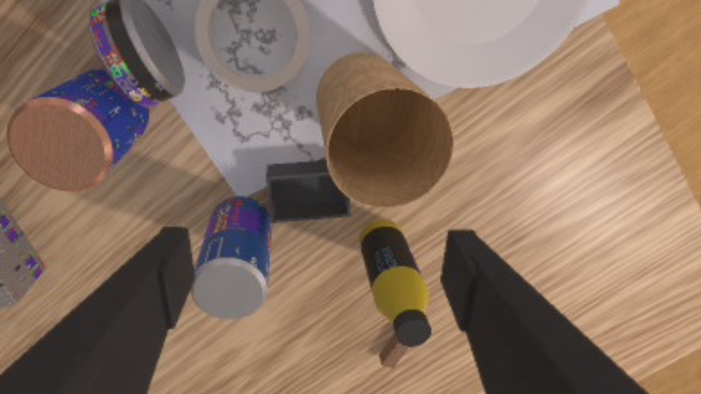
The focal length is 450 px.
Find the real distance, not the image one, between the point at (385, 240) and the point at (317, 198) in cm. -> 8
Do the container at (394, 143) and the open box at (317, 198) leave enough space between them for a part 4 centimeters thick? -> no
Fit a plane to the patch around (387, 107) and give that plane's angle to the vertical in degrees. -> 90
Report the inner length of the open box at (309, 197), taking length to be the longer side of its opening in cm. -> 8
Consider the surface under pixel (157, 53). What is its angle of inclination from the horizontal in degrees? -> 89
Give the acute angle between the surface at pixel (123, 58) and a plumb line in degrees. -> 87
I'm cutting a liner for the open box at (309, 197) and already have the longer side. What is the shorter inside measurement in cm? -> 4
